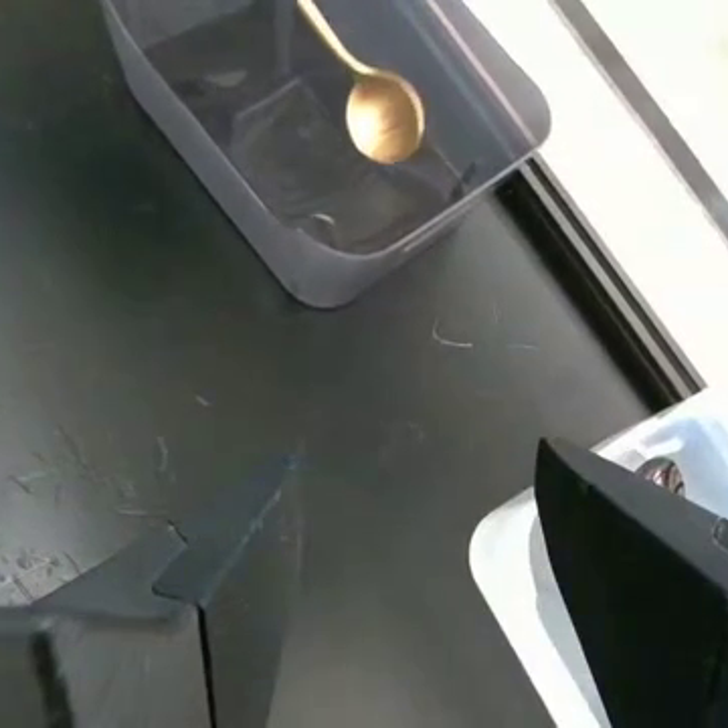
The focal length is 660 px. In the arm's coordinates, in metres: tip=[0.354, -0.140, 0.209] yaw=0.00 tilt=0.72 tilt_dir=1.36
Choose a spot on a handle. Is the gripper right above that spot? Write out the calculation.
Handle: pixel (344, 53)
Spot straight below the gripper: (315, 548)
Error right in the image: about 0.004 m
Error up in the image: about 0.267 m
Image right, in the arm's axes = (cos(yaw), sin(yaw)) = (cos(0.00), sin(0.00)) = (1.000, 0.000)
Image up, in the arm's axes = (-sin(yaw), cos(yaw)) = (0.000, 1.000)
Move = error right * image right + error up * image up = 0.004 * (1.000, 0.000) + 0.267 * (0.000, 1.000) = (0.004, 0.267) m
New position = tip + move = (0.354, -0.140) + (0.004, 0.267) = (0.358, 0.127) m
Length of the move = sqrt(0.004^2 + 0.267^2) = 0.267 m
Lined up (within 0.02 m)? 0.267 >= 0.02, so no
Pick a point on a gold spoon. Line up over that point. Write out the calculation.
Gold spoon: pixel (385, 104)
Spot straight below the gripper: (315, 548)
Error right in the image: about 0.015 m
Error up in the image: about 0.181 m
Image right, in the arm's axes = (cos(yaw), sin(yaw)) = (cos(0.00), sin(0.00)) = (1.000, 0.000)
Image up, in the arm's axes = (-sin(yaw), cos(yaw)) = (0.000, 1.000)
Move = error right * image right + error up * image up = 0.015 * (1.000, 0.000) + 0.181 * (0.000, 1.000) = (0.015, 0.181) m
New position = tip + move = (0.354, -0.140) + (0.015, 0.181) = (0.369, 0.041) m
Length of the move = sqrt(0.015^2 + 0.181^2) = 0.182 m
Already lined up (within 0.02 m)? 0.182 >= 0.02, so no
